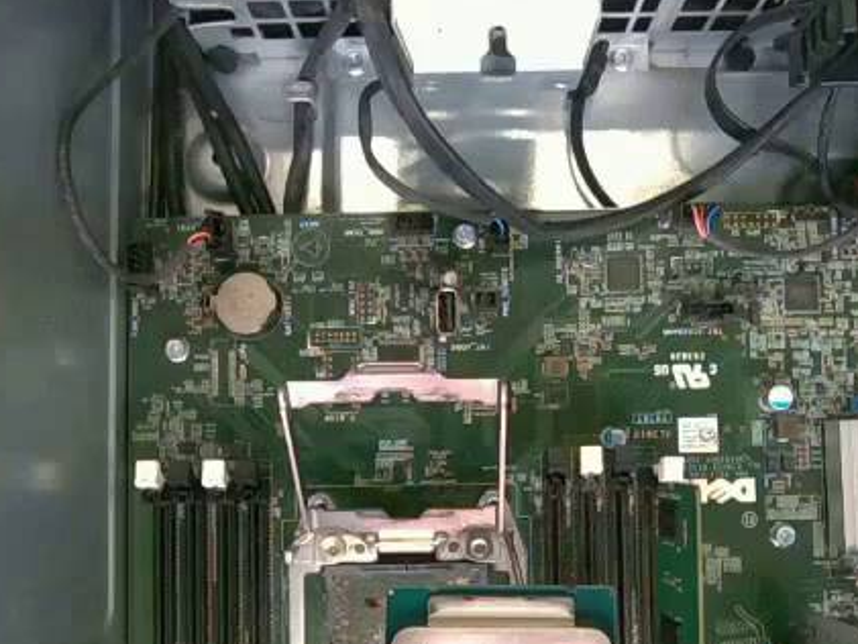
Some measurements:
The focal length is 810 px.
Set the gripper width for the round coin battery at 241,306: how wide is it? (in centimeters) Number only.
2.2
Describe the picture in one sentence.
A green Dell motherboard sits inside a metal case, with black cables along the top, memory slots on both sides and a metal-framed processor socket near the bottom.
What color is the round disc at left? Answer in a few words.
Silver.
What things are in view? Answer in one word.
Electronics
The green motherboard at 769,361 to the object at 394,388, how far? (in centimeters) Number only.
12.2
